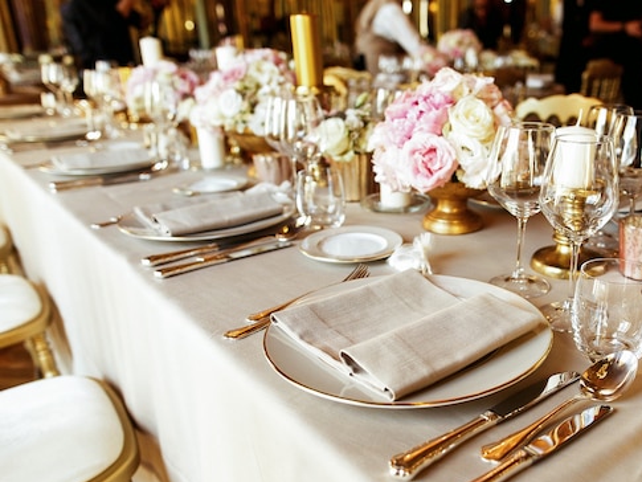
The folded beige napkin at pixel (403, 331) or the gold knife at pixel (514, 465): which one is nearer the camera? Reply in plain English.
the gold knife
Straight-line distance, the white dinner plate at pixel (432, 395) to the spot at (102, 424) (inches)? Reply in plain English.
Straight line: 23.7 inches.
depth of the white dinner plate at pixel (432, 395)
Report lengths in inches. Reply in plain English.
Roughly 29.8 inches.
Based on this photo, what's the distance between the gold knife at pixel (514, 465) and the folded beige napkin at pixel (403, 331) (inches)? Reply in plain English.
approx 7.3 inches
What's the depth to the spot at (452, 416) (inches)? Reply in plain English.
It's 30.0 inches away.
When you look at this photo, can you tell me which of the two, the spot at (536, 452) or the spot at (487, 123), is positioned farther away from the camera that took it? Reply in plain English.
The spot at (487, 123) is the farther one.
